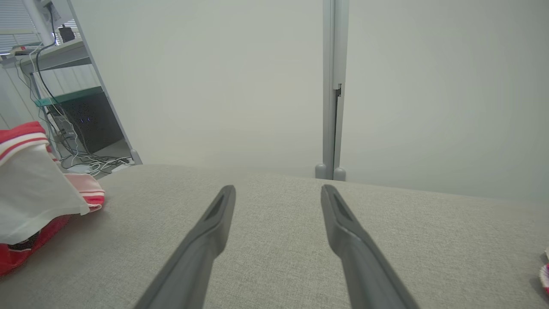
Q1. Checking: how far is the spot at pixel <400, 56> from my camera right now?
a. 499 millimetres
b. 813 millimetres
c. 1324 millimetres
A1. a

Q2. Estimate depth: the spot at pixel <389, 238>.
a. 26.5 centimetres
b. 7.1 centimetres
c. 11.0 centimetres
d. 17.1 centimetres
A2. a

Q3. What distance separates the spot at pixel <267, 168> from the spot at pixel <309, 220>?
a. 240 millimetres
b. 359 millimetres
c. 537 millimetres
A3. c

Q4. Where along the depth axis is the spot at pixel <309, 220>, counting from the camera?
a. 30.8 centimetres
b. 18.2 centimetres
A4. a

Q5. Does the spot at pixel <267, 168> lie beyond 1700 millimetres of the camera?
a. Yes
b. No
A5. b

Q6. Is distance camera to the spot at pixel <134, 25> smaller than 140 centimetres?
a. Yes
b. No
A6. a

